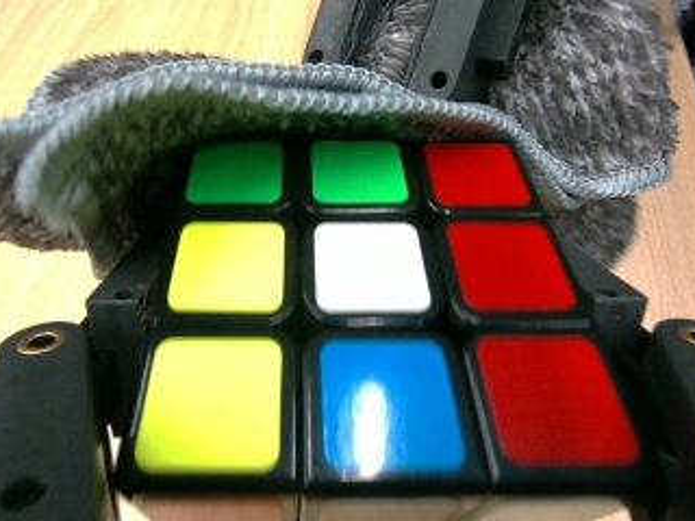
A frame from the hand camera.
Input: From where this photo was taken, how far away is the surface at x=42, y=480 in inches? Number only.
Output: 1.9
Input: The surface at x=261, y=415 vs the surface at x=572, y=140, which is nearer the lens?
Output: surface at x=261, y=415
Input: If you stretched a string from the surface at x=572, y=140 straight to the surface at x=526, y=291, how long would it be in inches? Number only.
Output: 2.0
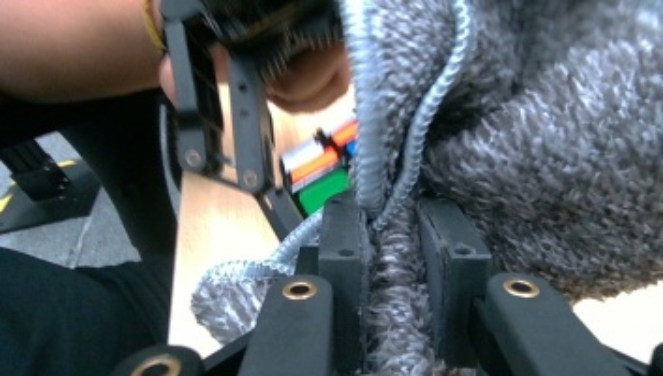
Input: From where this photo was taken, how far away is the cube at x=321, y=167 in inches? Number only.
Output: 5.1
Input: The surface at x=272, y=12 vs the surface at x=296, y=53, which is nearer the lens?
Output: surface at x=272, y=12
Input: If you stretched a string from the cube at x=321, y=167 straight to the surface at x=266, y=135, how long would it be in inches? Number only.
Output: 1.3
